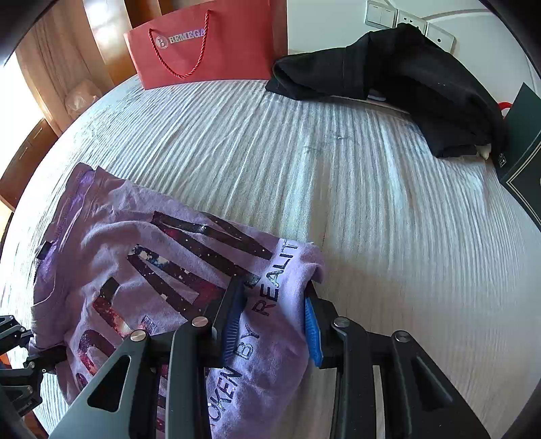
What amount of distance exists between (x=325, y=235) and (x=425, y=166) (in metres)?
0.15

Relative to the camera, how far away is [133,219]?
129mm

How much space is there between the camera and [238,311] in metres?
0.09

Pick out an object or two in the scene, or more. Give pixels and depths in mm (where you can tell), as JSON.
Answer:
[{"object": "dark box", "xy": [521, 162]}, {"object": "black garment", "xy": [405, 78], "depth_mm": 157}, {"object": "shirt", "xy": [152, 287], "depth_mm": 110}, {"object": "red BEMEGA paper bag", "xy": [202, 44]}]

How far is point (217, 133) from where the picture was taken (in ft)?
0.64

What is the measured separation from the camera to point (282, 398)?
80mm

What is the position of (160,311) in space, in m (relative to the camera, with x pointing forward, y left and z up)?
(0.103, 0.064, -0.046)

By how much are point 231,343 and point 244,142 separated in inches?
6.78

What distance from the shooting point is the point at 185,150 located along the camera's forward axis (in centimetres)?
18.8

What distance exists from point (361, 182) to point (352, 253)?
6.6 cm

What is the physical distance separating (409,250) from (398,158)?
101mm

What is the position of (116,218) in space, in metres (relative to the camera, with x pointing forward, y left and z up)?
(0.129, 0.117, 0.010)

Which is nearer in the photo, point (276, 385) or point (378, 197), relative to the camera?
point (276, 385)

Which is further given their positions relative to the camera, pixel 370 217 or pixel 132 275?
pixel 370 217

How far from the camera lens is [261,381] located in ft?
0.26

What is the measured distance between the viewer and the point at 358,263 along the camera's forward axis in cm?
13.1

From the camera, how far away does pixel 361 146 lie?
181 mm

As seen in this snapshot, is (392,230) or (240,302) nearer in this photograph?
(240,302)
